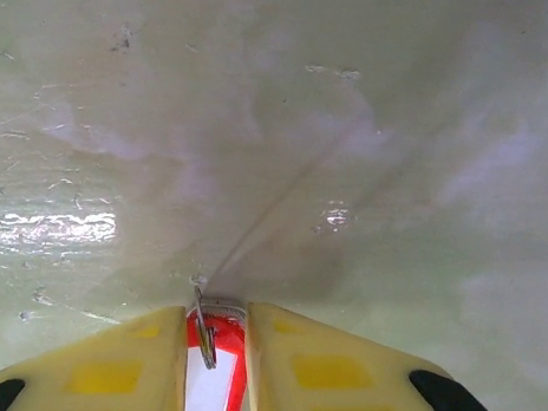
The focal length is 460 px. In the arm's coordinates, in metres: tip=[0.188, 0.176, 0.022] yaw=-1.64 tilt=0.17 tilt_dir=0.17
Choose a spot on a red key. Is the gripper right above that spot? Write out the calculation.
Red key: pixel (230, 325)
Going straight down, the gripper lands at: (217, 288)
Offset right in the image ≈ 0.003 m
Offset up in the image ≈ -0.009 m
Image right, in the arm's axes = (cos(yaw), sin(yaw)) = (cos(-1.64), sin(-1.64)) = (-0.069, -0.998)
Image up, in the arm's axes = (-sin(yaw), cos(yaw)) = (0.998, -0.069)
Move = offset right · image right + offset up · image up = 0.003 · (-0.069, -0.998) + (-0.009) · (0.998, -0.069) = (-0.009, -0.002) m
Goal = tip + move = (0.188, 0.176) + (-0.009, -0.002) = (0.179, 0.174) m
Length of the move = √((-0.009)² + (-0.002)²) = 0.009 m
Lined up (within 0.02 m)? 0.009 < 0.02, so yes
